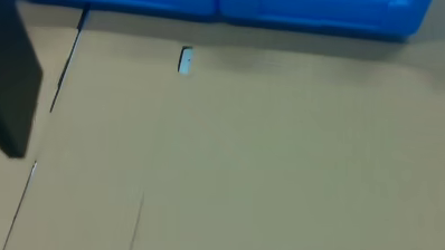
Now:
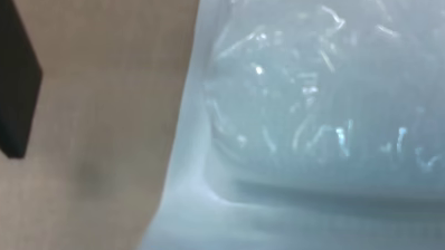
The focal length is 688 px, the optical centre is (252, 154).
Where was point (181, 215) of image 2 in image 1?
out of view
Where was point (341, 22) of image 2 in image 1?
out of view
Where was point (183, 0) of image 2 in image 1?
out of view
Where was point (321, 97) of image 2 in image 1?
out of view
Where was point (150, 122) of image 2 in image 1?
out of view
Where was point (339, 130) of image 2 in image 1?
out of view
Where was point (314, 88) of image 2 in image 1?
out of view
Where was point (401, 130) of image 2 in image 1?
out of view
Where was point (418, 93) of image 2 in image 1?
out of view
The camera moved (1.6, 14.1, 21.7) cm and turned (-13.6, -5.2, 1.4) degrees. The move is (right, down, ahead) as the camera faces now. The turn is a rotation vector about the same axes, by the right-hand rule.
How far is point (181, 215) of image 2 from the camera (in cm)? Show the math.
In image 1: out of view, so can't triangulate
Depth by eye: about 12.7 cm
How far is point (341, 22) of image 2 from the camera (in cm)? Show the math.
In image 1: out of view, so can't triangulate
Depth by eye: about 11.2 cm
